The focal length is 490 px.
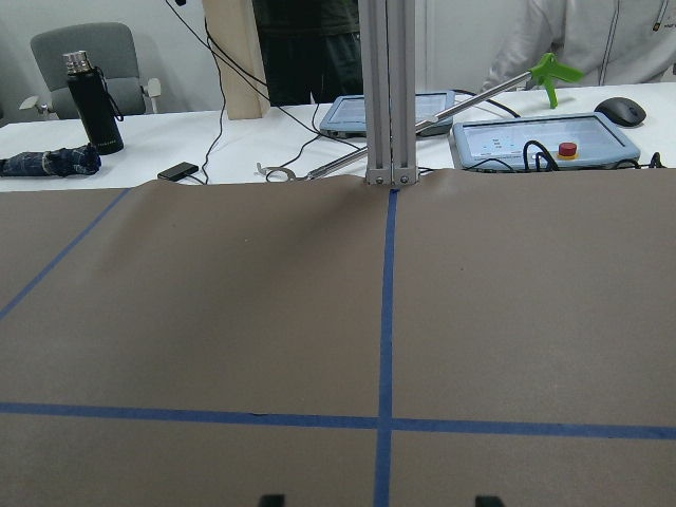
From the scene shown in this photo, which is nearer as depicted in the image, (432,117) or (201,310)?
(201,310)

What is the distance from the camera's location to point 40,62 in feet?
7.412

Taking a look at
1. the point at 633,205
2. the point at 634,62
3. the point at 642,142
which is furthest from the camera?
the point at 634,62

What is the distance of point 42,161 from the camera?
3.468ft

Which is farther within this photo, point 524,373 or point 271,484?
point 524,373

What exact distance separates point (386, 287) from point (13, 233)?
518mm

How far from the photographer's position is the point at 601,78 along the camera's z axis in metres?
1.430

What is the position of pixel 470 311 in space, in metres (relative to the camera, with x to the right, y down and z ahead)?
(0.120, 0.054, 0.441)

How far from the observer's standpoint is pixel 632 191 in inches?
23.04

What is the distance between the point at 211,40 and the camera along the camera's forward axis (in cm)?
117.4

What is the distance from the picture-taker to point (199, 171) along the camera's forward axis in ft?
3.363

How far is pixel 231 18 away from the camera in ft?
3.754

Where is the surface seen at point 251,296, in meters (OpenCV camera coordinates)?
(-0.087, 0.045, 0.492)

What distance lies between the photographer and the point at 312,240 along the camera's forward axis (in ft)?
1.858

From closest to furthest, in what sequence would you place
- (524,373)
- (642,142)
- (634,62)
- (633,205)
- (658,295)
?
(524,373), (658,295), (633,205), (642,142), (634,62)

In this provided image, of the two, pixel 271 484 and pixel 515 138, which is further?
pixel 515 138

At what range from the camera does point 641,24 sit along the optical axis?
1.340m

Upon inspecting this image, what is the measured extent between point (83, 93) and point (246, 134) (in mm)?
363

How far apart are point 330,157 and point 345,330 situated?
25.19 inches

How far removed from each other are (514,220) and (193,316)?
1.206ft

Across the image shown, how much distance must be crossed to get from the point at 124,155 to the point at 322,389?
96.5cm

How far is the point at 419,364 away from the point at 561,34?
4.542 feet

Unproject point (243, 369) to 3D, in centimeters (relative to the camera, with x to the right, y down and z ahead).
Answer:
(-8.0, 9.9, 41.0)
